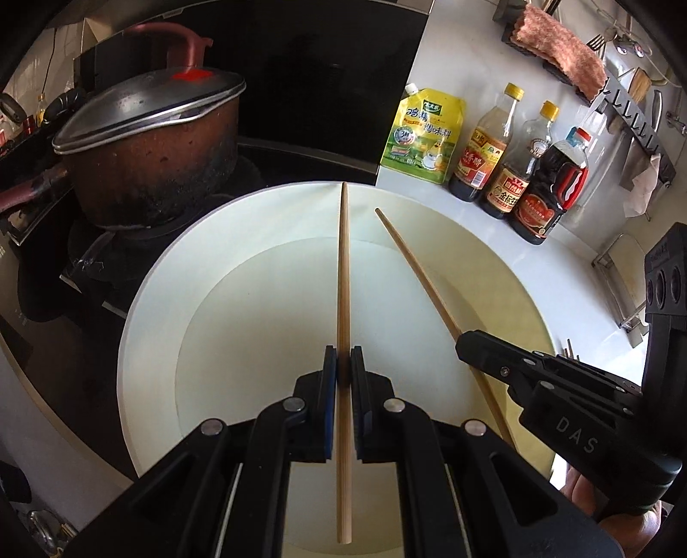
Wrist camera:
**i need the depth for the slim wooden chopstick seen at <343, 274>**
15.5 centimetres

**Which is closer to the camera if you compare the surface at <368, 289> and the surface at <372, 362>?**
the surface at <372, 362>

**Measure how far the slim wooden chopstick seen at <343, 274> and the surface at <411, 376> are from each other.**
9.3 centimetres

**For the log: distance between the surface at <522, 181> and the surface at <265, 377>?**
48.6 centimetres

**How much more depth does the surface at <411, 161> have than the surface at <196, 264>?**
25.9 centimetres

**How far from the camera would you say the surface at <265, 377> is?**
15.9 centimetres

